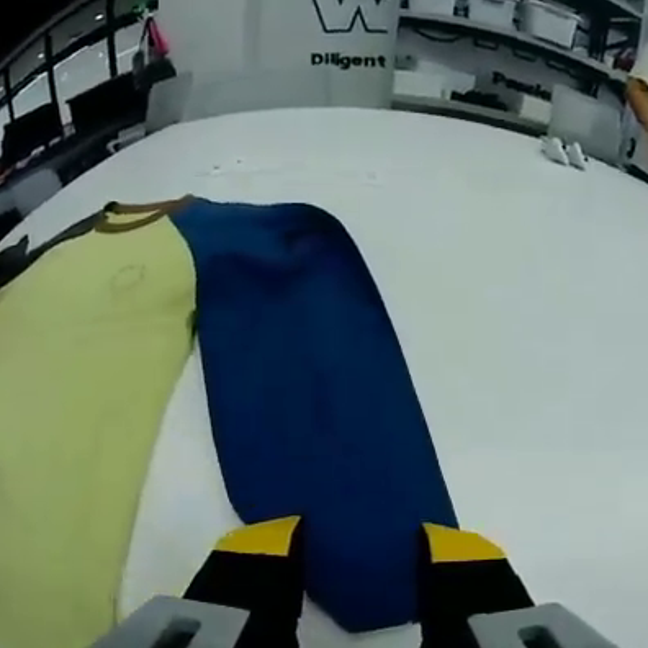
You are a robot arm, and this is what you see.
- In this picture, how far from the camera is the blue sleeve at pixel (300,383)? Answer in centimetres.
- 17.2 cm
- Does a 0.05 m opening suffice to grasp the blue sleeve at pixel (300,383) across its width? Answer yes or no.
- no
